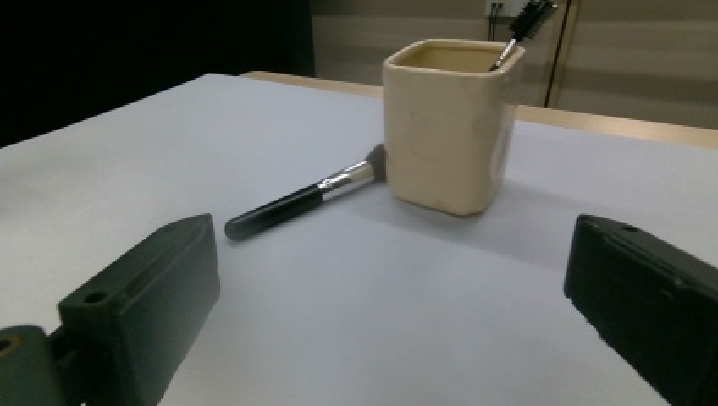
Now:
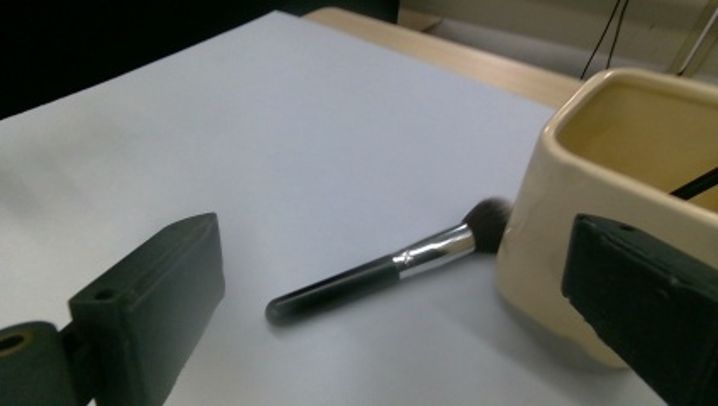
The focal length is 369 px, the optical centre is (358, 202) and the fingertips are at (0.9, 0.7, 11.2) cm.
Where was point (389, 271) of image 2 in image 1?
[315, 194]
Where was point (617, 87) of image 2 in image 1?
[429, 49]
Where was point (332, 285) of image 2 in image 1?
[273, 206]
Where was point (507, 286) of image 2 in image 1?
[398, 189]
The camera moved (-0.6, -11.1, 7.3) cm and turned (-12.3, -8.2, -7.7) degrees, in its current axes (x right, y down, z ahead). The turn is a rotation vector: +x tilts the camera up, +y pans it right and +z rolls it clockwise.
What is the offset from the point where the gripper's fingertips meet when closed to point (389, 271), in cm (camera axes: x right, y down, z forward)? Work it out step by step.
In image 1: (315, 194)
Lens distortion: small
Corrected for the turn = (315, 194) rotated by (12.3, 8.2, 7.7) degrees = (374, 111)
Parallax in y = 111 − 271 = -160 px
Pixels from centre = 111 − 202 = -91 px
Depth = (focal length × move down − pixels from centre × move ahead) ÷ parallax = (369 × (-11.1) − (-91) × 7.3) ÷ (-160) = (-4095.9 − (-664.3)) ÷ (-160) = -3431.6 ÷ (-160) = 21.4 cm
Right of the camera = (x − centre x) × depth ÷ focal length = (389 − 358) × 21.4 ÷ 369 = 1.8 cm
Down from the camera = (y − centre y) × depth ÷ focal length = (271 − 202) × 21.4 ÷ 369 = 4.0 cm
Offset = (right, down, depth) − fingertips = (1.8, 4.0, 21.4) − (0.9, 0.7, 11.2) = (0.9, 3.3, 10.2) cm
Between the fingers? no
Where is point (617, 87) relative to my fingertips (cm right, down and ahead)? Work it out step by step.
In image 1: (429, 49)
Lens distortion: small
Corrected for the turn = (429, 49) rotated by (12.3, 8.2, 7.7) degrees = (528, -47)
Parallax in y = -47 − 87 = -134 px
Pixels from centre = -47 − 202 = -249 px
Depth = (focal length × move down − pixels from centre × move ahead) ÷ parallax = (369 × (-11.1) − (-249) × 7.3) ÷ (-134) = (-4095.9 − (-1817.7)) ÷ (-134) = -2278.2 ÷ (-134) = 17.0 cm
Right of the camera ≈ 12.1 cm
Down from the camera ≈ -5.4 cm
Offset = (right, down, depth) − fingertips = (12.1, -5.4, 17.0) − (0.9, 0.7, 11.2) = (11.2, -6.1, 5.8) cm
Between the fingers? no
